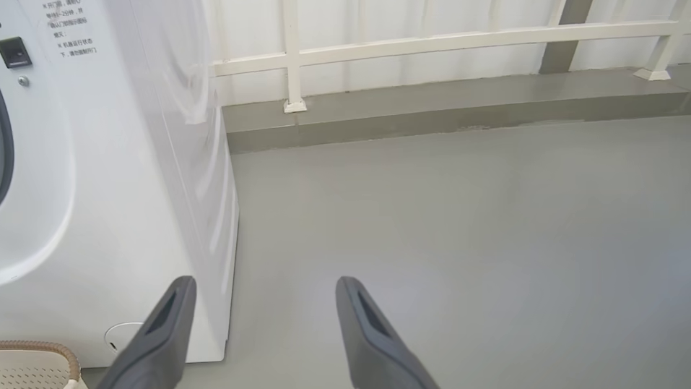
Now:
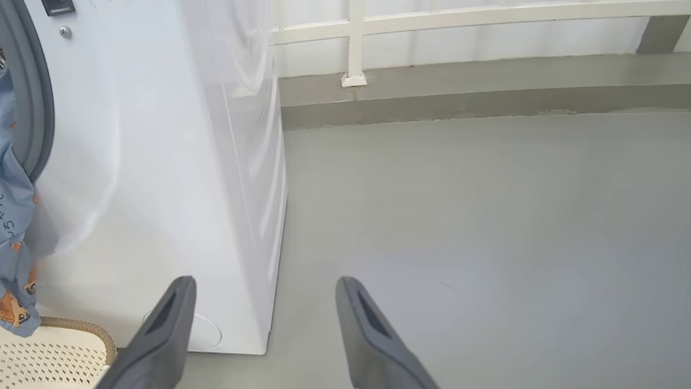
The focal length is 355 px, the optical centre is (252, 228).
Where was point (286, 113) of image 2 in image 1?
[232, 139]
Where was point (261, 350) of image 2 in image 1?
[220, 358]
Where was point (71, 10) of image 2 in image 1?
[28, 63]
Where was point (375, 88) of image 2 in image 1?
[314, 113]
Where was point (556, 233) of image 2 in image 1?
[473, 233]
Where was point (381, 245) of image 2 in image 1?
[325, 254]
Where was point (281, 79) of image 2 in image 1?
[226, 108]
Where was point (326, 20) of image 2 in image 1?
[266, 52]
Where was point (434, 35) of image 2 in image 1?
[364, 63]
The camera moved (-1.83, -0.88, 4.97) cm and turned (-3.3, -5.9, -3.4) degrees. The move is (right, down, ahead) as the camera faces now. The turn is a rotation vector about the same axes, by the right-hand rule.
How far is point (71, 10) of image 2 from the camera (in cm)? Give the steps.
Same point in image 1: (28, 63)
Lens distortion: small
Corrected for the turn = (28, 63) rotated by (3.3, 5.9, 3.4) degrees = (81, 36)
Parallax in y = 36 - 10 = 26 px
Pixels from centre = 36 - 228 = -192 px
Depth = (focal length * move down - pixels from centre * move ahead) / parallax = (355 * (-0.88) - (-192) * 4.97) / 26 = (-312.4 - (-954.24)) / 26 = 641.84 / 26 = 24.7 cm
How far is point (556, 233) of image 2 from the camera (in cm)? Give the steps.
Same point in image 1: (473, 233)
Lens distortion: too large to triangulate
Depth by eye: about 58.3 cm
